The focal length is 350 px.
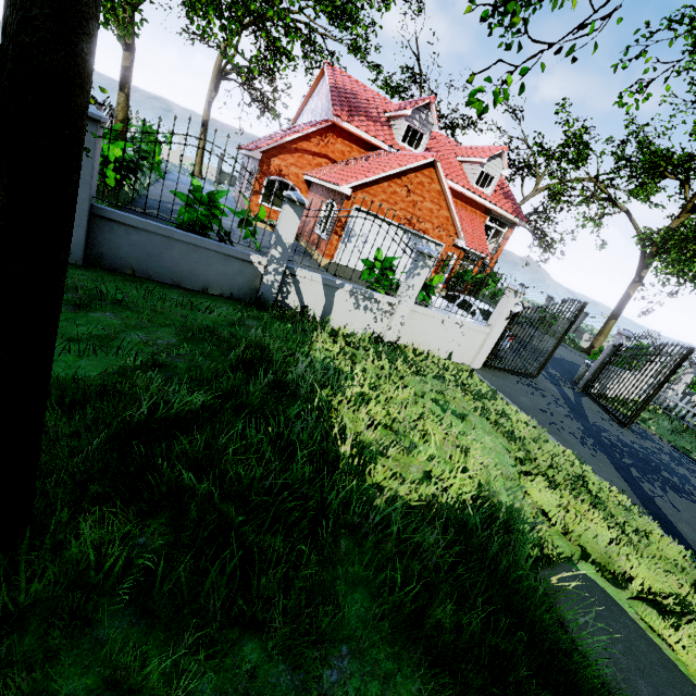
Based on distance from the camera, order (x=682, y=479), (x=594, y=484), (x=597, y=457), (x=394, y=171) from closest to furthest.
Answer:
(x=594, y=484)
(x=597, y=457)
(x=682, y=479)
(x=394, y=171)

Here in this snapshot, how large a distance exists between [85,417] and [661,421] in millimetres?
17784

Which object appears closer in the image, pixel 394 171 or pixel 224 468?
pixel 224 468

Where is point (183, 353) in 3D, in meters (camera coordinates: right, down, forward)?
(-2.16, 0.08, 4.56)

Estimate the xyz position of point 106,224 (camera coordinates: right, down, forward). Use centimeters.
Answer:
(-407, -208, 585)

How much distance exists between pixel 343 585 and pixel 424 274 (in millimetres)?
6920

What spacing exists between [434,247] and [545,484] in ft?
44.5

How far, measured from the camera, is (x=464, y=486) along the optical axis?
414 cm

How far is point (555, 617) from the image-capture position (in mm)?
3174

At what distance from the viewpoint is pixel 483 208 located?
23578 mm

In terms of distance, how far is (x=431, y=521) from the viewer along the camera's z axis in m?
3.56

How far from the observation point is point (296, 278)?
741 cm

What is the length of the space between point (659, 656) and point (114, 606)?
4962 millimetres

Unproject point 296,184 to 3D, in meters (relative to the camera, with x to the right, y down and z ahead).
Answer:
(-2.82, -8.94, 19.02)

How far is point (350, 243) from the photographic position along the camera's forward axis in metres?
15.5

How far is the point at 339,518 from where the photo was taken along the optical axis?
3131 mm

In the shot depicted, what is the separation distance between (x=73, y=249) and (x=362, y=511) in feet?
20.2

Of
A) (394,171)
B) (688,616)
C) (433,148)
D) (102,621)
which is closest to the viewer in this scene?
(102,621)

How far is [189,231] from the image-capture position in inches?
275

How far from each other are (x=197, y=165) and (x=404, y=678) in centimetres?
3327

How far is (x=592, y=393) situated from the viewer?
12.8 meters

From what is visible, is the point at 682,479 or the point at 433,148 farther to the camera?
the point at 433,148

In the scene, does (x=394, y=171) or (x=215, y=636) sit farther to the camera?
(x=394, y=171)
